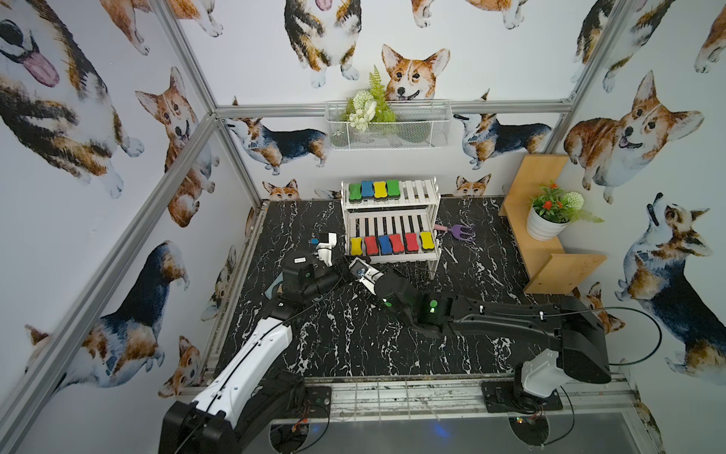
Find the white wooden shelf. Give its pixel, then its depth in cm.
(417, 204), 84.9 cm
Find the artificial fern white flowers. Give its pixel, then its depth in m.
(365, 108), 0.803 m
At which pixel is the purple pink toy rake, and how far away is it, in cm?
(458, 230), 113.1 cm
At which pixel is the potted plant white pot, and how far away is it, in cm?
(552, 209), 90.2 cm
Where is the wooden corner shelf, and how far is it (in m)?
(549, 270), 0.831 m
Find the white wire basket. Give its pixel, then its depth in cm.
(415, 119), 95.5 cm
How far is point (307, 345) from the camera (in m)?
0.854
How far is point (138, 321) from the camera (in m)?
0.641
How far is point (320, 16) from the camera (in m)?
0.768
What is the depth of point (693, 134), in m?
0.617
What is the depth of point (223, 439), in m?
0.387
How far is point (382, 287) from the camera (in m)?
0.560
